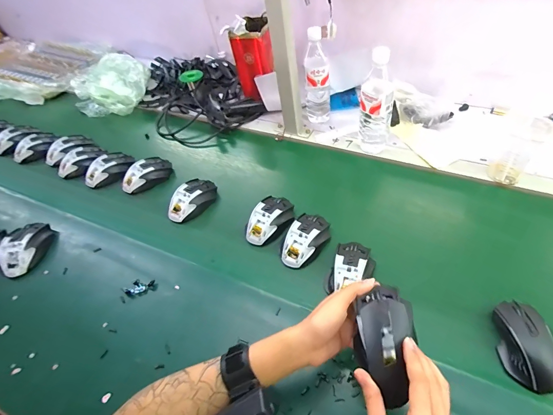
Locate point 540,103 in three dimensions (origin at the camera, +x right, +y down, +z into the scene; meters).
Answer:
(0.656, -0.259, 0.717)

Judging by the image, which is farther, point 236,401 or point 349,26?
point 349,26

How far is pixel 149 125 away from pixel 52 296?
1.767 feet

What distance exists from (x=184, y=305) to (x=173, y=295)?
0.03m

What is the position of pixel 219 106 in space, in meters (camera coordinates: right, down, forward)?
(-0.153, -0.281, 0.894)

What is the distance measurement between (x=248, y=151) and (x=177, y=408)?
2.104ft

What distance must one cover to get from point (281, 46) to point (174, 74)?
0.58 metres

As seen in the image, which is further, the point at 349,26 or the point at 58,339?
the point at 349,26

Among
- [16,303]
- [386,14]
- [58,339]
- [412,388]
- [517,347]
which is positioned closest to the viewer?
[412,388]

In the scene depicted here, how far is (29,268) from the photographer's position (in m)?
0.64

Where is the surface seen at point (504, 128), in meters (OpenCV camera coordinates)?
(0.569, -0.198, 0.728)

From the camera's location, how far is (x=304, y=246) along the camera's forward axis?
563 millimetres

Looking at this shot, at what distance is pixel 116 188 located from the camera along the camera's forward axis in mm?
786

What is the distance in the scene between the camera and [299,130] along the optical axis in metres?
0.81

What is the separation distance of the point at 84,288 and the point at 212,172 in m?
0.35

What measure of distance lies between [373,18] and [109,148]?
0.81m

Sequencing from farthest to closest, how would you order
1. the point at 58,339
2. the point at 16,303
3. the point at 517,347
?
the point at 16,303 → the point at 58,339 → the point at 517,347

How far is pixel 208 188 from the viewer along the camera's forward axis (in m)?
0.71

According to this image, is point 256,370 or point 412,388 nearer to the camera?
point 412,388

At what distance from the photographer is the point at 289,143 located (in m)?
0.84

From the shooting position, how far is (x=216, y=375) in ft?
1.24

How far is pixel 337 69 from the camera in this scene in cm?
85.6

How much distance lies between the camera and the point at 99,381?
48.6 cm
